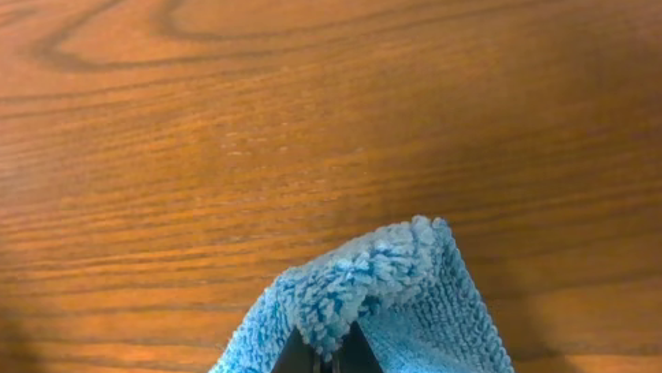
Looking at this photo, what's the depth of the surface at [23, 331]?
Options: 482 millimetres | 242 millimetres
242 millimetres
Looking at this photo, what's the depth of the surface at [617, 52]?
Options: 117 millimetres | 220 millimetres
220 millimetres
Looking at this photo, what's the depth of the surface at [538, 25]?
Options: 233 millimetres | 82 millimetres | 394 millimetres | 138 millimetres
233 millimetres
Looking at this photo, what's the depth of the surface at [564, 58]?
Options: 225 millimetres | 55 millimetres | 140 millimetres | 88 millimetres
225 millimetres
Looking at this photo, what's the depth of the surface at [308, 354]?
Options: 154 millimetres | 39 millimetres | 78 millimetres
78 millimetres
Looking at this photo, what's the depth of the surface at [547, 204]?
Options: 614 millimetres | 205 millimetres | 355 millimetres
205 millimetres
